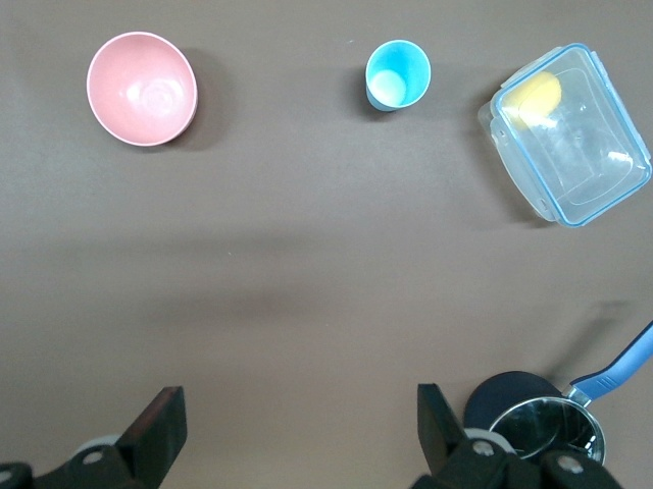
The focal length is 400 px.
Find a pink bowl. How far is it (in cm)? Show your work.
Location: (141, 86)
Edge pixels: (94, 112), (188, 65)
Apparent size = √((188 - 94)² + (112 - 65)²) = 105 px
True size ≈ 13.1 cm
Distance = focal length · true size / apparent size = 400 · 13.1 / 105 = 49.9 cm
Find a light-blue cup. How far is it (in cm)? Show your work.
Location: (398, 71)
Edge pixels: (397, 40), (397, 108)
Apparent size = 108 - 40 = 68 px
True size ≈ 8.9 cm
Distance = focal length · true size / apparent size = 400 · 8.9 / 68 = 52.4 cm
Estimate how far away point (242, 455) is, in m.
0.616
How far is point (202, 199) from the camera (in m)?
0.552
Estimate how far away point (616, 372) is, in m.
0.510
